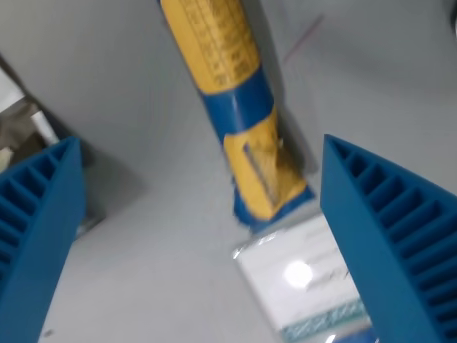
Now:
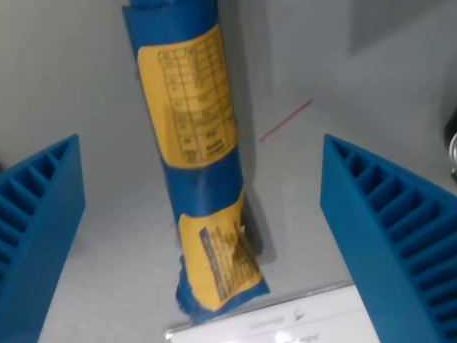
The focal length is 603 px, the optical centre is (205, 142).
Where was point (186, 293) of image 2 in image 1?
[242, 207]
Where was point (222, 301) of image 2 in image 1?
[274, 209]
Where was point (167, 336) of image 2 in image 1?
[234, 256]
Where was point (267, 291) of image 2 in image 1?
[313, 196]
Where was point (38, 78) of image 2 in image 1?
[81, 42]
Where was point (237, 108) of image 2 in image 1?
[257, 35]
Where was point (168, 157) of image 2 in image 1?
[202, 85]
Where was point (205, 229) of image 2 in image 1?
[247, 144]
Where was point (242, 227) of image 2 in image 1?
[280, 140]
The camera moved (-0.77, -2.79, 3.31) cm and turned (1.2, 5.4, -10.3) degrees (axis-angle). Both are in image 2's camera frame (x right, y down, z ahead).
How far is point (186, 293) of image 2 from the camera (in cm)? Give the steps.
In image 1: (242, 207)
Lens distortion: small
Without the rotation = (242, 207) rotated by (-1.2, -5.4, 10.3) degrees = (172, 220)
Disparity in y = 220 − 293 = -73 px
Pixels from centre = 220 − 142 = 78 px
Depth = (focal length × move down − pixels from centre × move ahead) / disparity = (603 × (-2.79) − 78 × 3.31) / (-73) = (-1682.37 − 258.18) / (-73) = -1940.55 / (-73) = 26.6 cm
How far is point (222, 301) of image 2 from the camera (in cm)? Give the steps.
In image 1: (274, 209)
Lens distortion: small
Without the rotation = (274, 209) rotated by (-1.2, -5.4, 10.3) degrees = (203, 228)
Disparity in y = 228 − 301 = -73 px
Pixels from centre = 228 − 142 = 86 px
Depth = (focal length × move down − pixels from centre × move ahead) / disparity = (603 × (-2.79) − 86 × 3.31) / (-73) = (-1682.37 − 284.66) / (-73) = -1967.03 / (-73) = 26.9 cm
